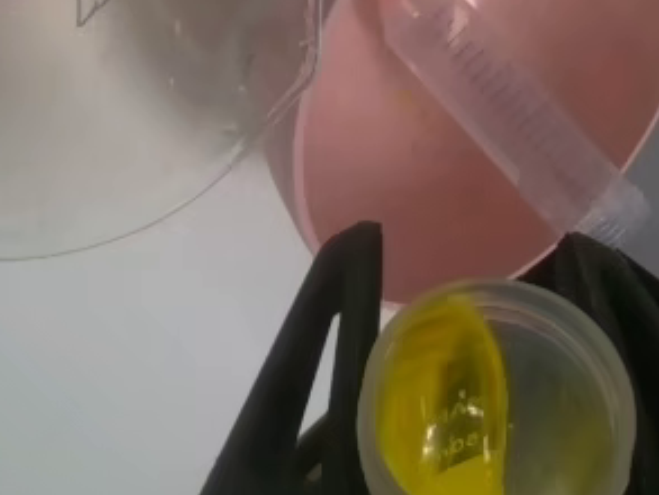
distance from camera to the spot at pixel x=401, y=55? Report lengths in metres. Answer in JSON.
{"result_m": 0.245}
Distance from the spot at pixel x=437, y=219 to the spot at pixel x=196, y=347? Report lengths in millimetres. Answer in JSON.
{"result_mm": 111}
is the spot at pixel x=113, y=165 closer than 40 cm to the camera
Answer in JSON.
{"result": true}
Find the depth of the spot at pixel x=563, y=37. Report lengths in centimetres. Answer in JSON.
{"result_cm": 25.7}
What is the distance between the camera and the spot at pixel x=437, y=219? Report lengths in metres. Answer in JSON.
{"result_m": 0.264}
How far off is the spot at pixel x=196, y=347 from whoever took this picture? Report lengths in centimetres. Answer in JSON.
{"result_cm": 30.0}
